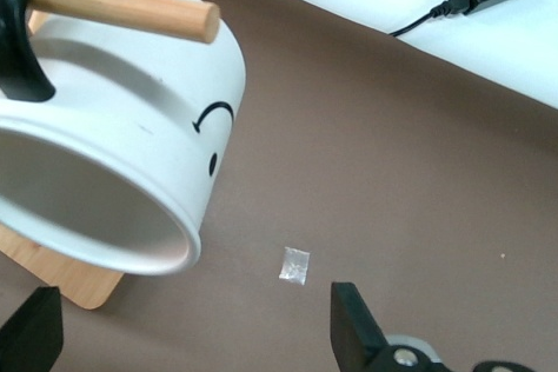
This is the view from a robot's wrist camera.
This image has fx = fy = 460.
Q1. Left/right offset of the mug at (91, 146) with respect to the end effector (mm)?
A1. left: 27

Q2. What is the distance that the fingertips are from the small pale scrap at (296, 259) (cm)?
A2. 27.2

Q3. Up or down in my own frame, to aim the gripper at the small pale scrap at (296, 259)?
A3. down

